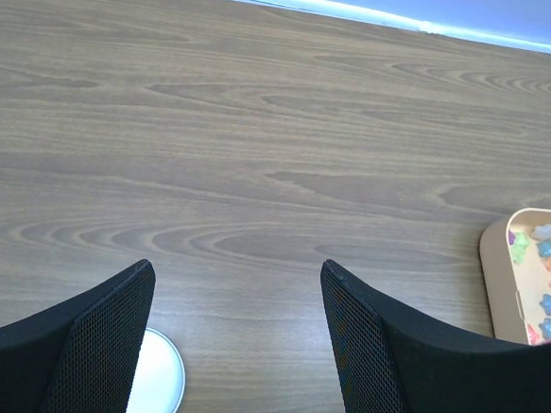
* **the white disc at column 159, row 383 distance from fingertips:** 8in.
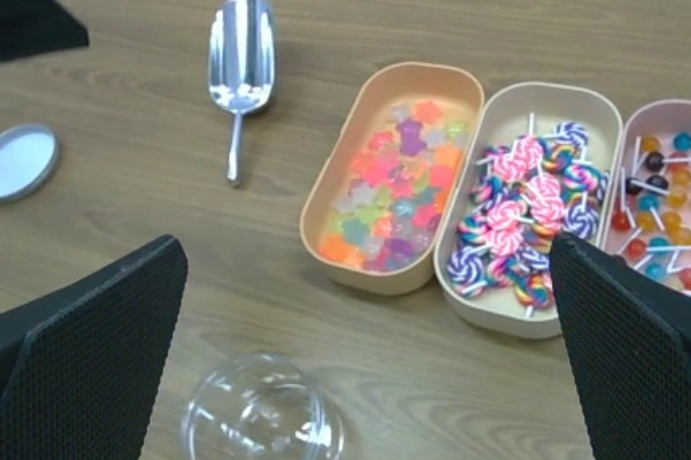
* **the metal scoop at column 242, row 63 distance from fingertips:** 17in.
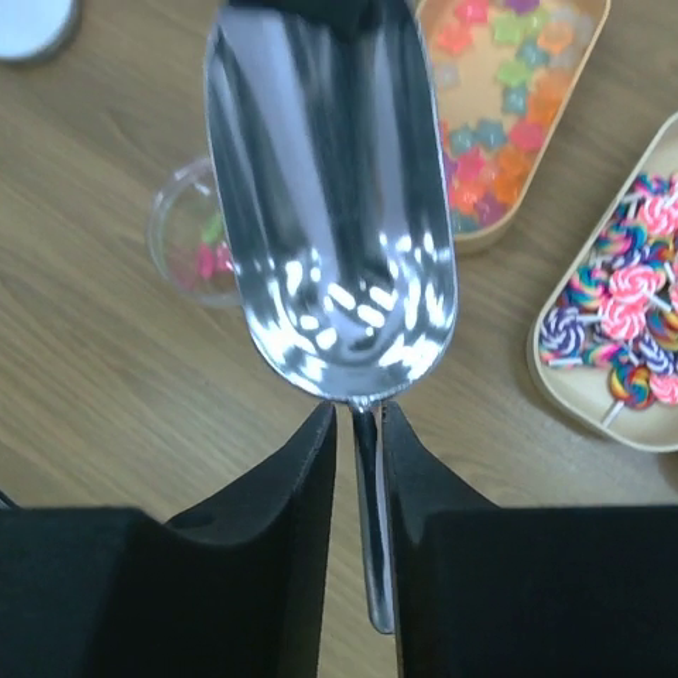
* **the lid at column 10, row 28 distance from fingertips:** 17in.
